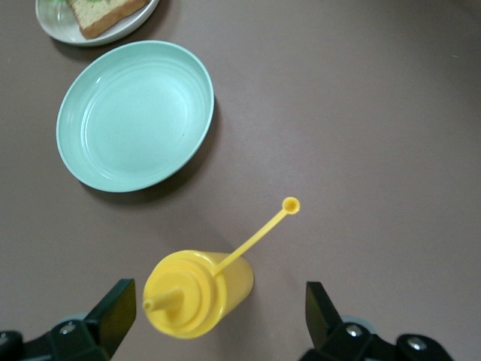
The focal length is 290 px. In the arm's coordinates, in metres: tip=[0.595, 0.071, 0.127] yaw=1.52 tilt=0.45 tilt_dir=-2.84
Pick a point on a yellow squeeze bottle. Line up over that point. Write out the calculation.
Yellow squeeze bottle: at (194, 287)
Where the gripper would land: (223, 287)
Error right in the image ~ -0.011 m
Error up in the image ~ 0.001 m
Image right, in the arm's axes = (cos(yaw), sin(yaw)) = (cos(1.52), sin(1.52)) = (0.051, 0.999)
Image up, in the arm's axes = (-sin(yaw), cos(yaw)) = (-0.999, 0.051)
Move = error right * image right + error up * image up = -0.011 * (0.051, 0.999) + 0.001 * (-0.999, 0.051) = (-0.002, -0.011) m
New position = tip + move = (0.595, 0.071) + (-0.002, -0.011) = (0.593, 0.060) m
Distance to move = sqrt((-0.002)**2 + (-0.011)**2) = 0.011 m
Lined up before moving (within 0.02 m)? 0.011 < 0.02, so yes
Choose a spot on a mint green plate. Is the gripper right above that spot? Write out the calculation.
Mint green plate: at (136, 113)
Where the gripper would land: (223, 287)
Error right in the image ~ -0.142 m
Error up in the image ~ 0.201 m
Image right, in the arm's axes = (cos(yaw), sin(yaw)) = (cos(1.52), sin(1.52)) = (0.051, 0.999)
Image up, in the arm's axes = (-sin(yaw), cos(yaw)) = (-0.999, 0.051)
Move = error right * image right + error up * image up = -0.142 * (0.051, 0.999) + 0.201 * (-0.999, 0.051) = (-0.208, -0.132) m
New position = tip + move = (0.595, 0.071) + (-0.208, -0.132) = (0.387, -0.061) m
Distance to move = sqrt((-0.208)**2 + (-0.132)**2) = 0.246 m
Lined up (within 0.02 m)? 0.246 >= 0.02, so no
